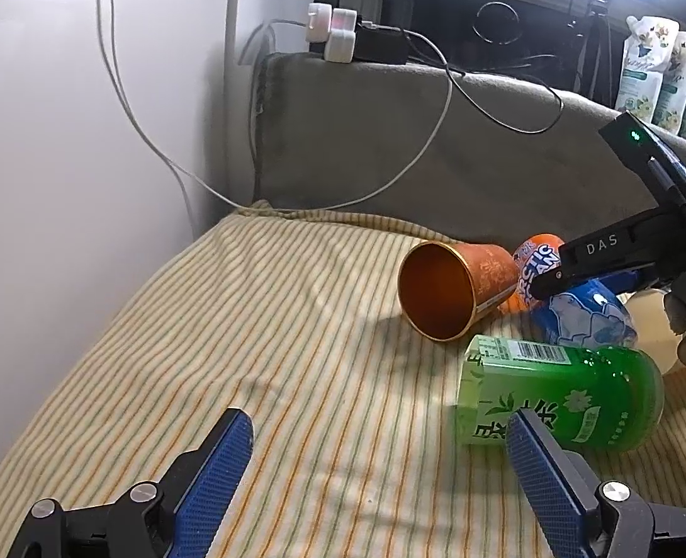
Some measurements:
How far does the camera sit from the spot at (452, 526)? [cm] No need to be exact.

15 cm

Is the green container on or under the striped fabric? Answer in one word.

On

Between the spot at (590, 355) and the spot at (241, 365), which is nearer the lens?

The spot at (590, 355)

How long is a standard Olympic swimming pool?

A standard Olympic swimming pool is 50 metres long.

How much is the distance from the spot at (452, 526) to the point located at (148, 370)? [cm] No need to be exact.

21 cm

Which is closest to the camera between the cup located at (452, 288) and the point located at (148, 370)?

The point located at (148, 370)

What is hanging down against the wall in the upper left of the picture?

A white cable

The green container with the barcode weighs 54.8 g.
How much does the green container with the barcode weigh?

54.8 g

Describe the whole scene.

Several drink containers, including an orange-brown cup and a green container with a barcode, lie on a striped fabric surface in front of a grey padded back. A white cable runs along the wall and across the back, and some pouches stand at the top right. Two gripper fingers with blue textured pads show at the bottom, and a black device arm reaches in from the right.

